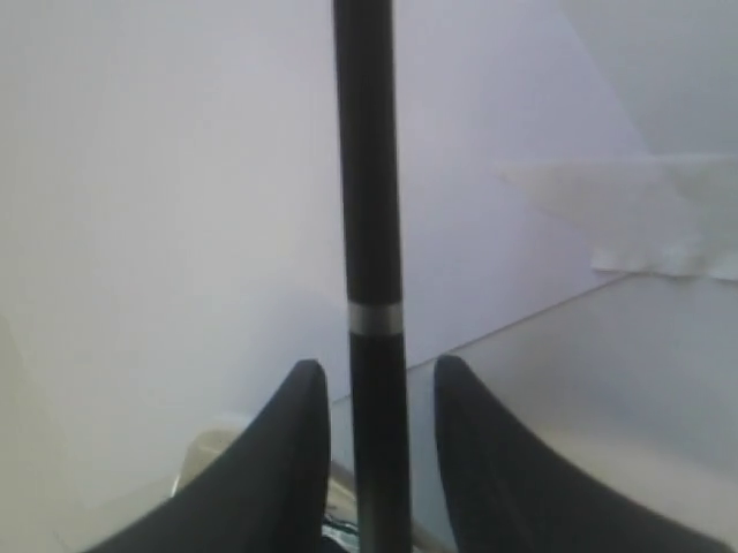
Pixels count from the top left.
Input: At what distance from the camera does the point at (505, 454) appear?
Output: 0.080 m.
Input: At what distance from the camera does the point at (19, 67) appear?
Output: 0.235 m.
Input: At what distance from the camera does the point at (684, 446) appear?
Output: 0.105 m.
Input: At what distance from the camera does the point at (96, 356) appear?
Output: 0.244 m.
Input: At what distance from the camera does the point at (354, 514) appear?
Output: 0.147 m.
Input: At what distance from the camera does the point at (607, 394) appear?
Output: 0.112 m.
